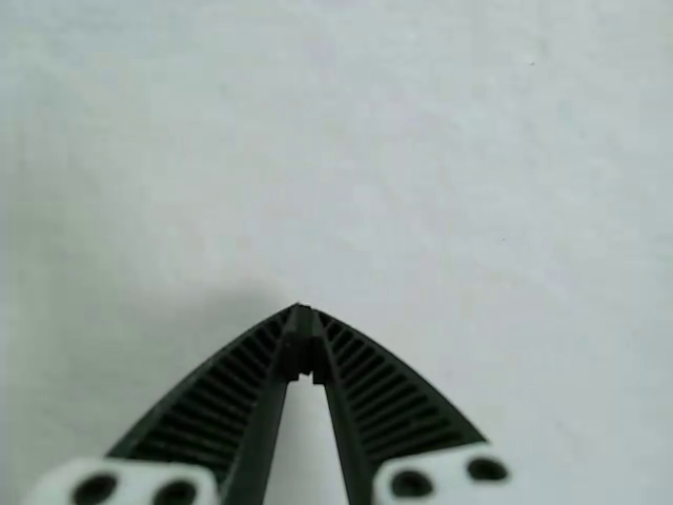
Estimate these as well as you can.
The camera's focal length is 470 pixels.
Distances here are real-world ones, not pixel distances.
From pixel (x=517, y=428) to pixel (x=365, y=240) it is 7.5 centimetres.
Relative to the camera, pixel (x=196, y=347) sits at a depth of 15.3 centimetres.
Pixel (x=21, y=376) has a depth from the camera of 15.2 centimetres.
The distance between the lens and pixel (x=665, y=36) is 16.9 centimetres.
Pixel (x=430, y=248) has a depth from the camera of 15.7 centimetres.
Along the camera's viewing axis, pixel (x=517, y=428) is 14.7 centimetres out.
